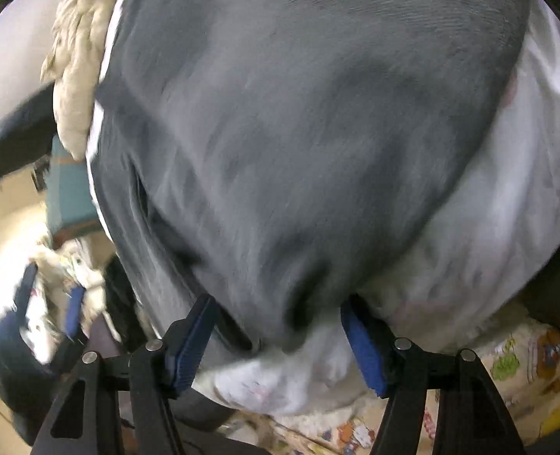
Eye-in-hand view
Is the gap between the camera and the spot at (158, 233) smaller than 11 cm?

no

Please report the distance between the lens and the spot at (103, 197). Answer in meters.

0.347

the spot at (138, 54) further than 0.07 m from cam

yes

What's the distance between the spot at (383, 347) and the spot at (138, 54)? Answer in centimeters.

27.2

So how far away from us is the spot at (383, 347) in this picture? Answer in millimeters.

67

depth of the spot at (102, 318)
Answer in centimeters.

71.8

